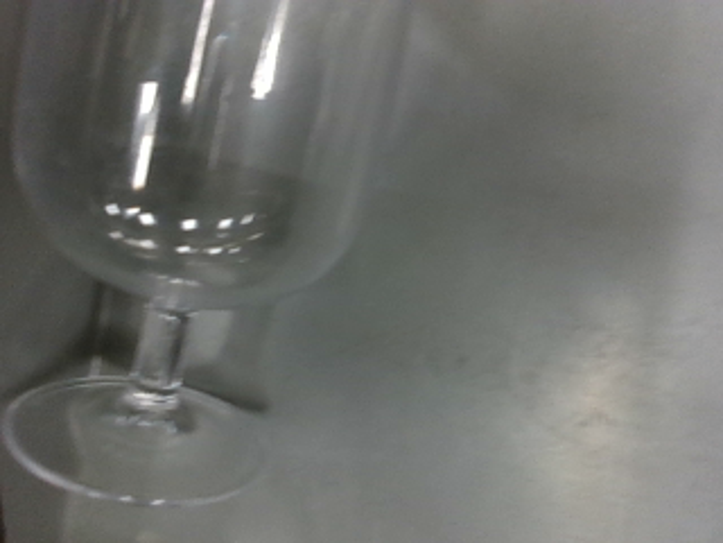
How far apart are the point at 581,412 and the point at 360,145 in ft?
0.34

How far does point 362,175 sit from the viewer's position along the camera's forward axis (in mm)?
208

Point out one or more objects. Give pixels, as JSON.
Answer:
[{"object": "clear stemmed glass", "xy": [193, 204]}]

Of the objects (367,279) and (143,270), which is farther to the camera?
(367,279)

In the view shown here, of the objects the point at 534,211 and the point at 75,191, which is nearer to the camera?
the point at 75,191

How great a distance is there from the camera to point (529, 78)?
201 millimetres

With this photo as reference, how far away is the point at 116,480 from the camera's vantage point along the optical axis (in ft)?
0.54

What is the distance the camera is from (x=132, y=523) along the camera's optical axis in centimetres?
22.0

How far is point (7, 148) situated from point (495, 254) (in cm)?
13.1

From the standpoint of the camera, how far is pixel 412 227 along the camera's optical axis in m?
0.21

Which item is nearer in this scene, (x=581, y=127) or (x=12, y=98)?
(x=12, y=98)

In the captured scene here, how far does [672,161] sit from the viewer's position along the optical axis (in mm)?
198

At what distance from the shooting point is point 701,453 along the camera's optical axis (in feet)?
0.66

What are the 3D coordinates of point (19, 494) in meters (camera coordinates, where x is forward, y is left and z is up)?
(0.196, 0.100, -0.063)

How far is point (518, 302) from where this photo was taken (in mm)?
204

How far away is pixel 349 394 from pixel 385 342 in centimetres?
2.0

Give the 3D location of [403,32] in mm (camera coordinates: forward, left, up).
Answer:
(205, -9, 70)

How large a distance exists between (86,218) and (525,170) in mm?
119
